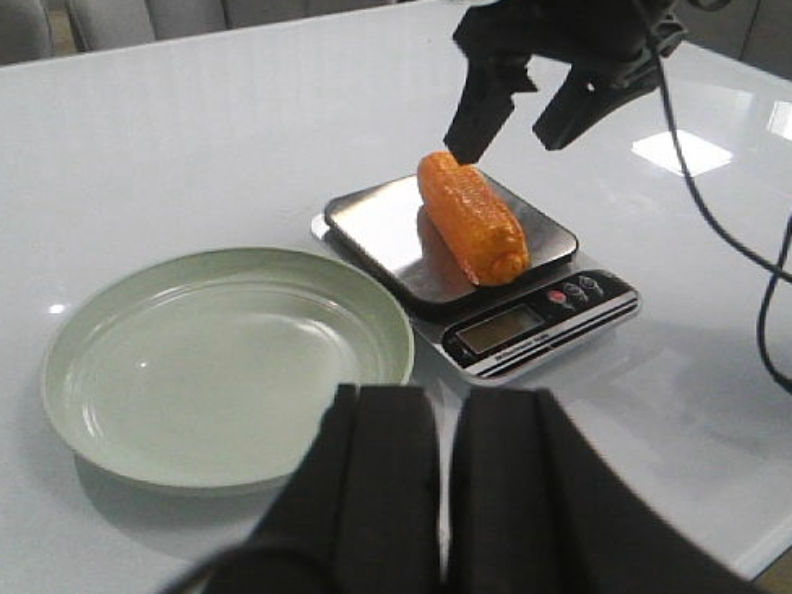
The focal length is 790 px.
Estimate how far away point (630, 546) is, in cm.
7.4
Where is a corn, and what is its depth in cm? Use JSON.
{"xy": [479, 228], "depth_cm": 47.8}
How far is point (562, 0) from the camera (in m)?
0.392
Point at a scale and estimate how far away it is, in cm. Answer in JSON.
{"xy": [494, 333], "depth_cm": 47.7}
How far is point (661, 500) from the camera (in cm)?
41.4
